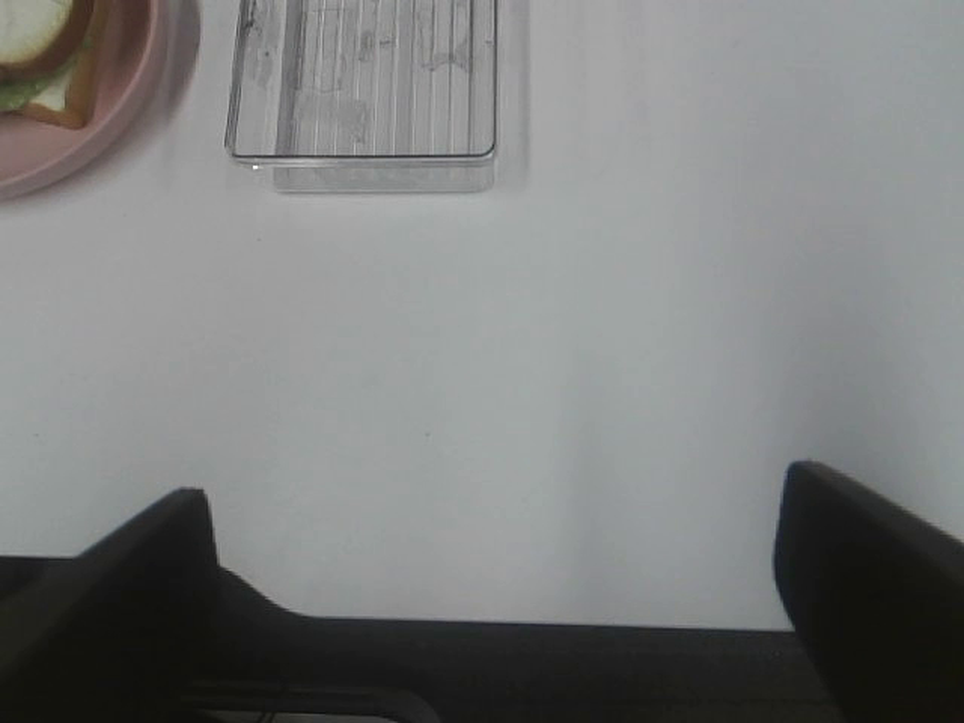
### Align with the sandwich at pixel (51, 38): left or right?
That's left.

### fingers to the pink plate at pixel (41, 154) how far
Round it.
I estimate 0.39 meters.

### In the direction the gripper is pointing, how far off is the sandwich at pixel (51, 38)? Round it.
0.33 meters.

